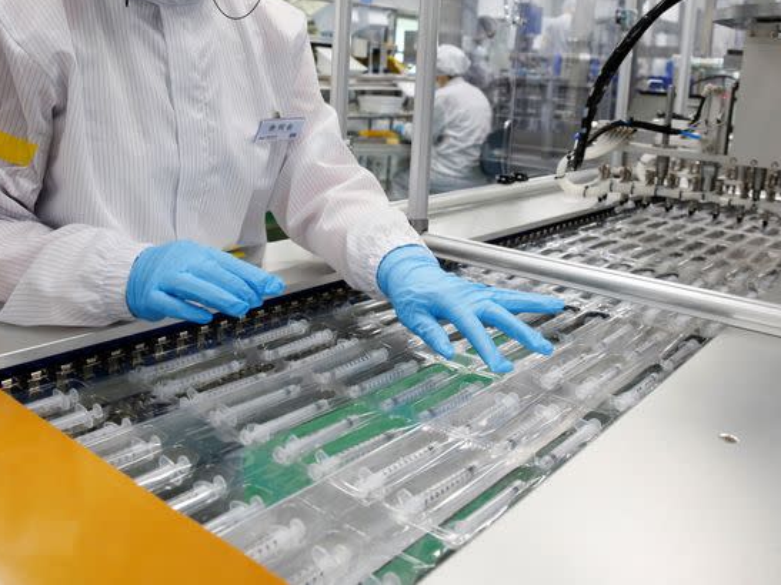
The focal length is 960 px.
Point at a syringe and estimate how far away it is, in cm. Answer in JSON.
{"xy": [314, 438], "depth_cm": 79.6}
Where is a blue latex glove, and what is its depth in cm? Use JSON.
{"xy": [459, 306], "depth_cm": 98.6}
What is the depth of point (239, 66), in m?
1.263
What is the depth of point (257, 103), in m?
1.279
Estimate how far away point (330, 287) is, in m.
1.191
